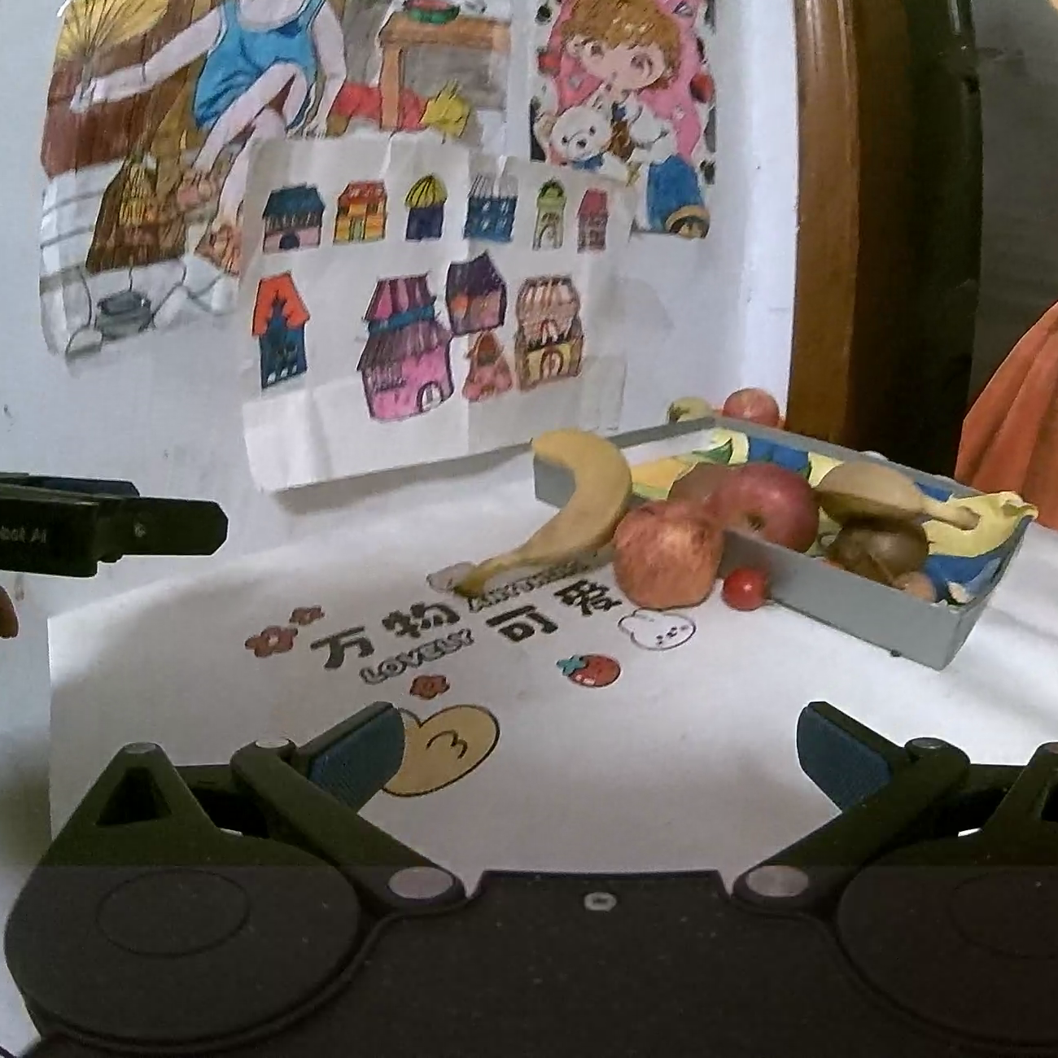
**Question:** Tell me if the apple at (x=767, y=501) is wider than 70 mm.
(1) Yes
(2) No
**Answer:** 2

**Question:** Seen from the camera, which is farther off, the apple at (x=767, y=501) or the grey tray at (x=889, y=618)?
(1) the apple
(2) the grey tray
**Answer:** 1

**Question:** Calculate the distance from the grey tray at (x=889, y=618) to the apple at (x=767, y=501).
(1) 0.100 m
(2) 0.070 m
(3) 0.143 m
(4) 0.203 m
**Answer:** 1

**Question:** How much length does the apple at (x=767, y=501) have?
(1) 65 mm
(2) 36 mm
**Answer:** 1

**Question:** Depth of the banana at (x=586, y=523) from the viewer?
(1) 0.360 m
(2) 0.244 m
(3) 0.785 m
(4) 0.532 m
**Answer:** 1

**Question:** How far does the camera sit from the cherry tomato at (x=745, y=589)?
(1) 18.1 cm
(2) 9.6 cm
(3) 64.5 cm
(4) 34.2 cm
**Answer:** 4

